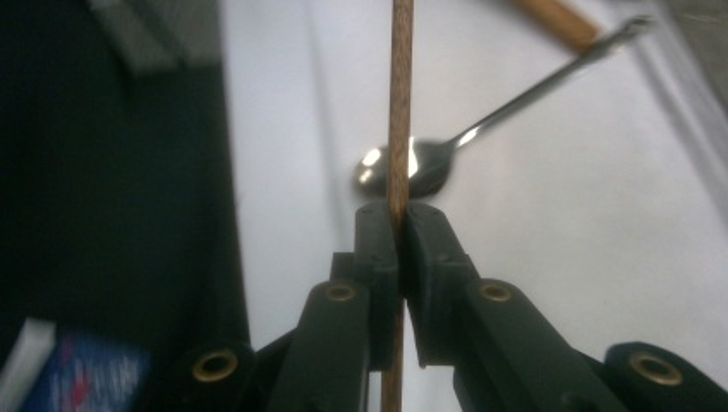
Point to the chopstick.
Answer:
(399, 103)

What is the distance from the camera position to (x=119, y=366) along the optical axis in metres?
0.169

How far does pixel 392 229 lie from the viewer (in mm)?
95

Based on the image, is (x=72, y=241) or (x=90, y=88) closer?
(x=72, y=241)

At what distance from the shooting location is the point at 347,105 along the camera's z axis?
20.0 cm

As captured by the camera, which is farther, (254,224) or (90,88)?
(90,88)

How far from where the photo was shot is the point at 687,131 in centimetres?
18.0

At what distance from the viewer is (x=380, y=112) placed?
7.77 inches

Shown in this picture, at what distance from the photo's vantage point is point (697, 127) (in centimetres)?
18.1

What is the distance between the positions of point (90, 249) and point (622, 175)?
0.265 m

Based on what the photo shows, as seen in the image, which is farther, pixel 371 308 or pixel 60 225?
pixel 60 225

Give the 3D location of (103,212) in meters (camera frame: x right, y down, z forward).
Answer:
(-0.135, 0.002, 0.193)

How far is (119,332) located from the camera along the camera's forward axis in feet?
0.571

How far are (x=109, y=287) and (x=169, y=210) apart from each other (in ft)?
0.151

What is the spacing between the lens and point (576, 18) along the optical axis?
0.191 metres

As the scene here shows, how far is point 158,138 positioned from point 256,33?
8.3 cm

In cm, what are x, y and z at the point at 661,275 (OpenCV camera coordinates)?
(13.1, 3.0, 16.2)

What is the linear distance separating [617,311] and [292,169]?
0.162 metres
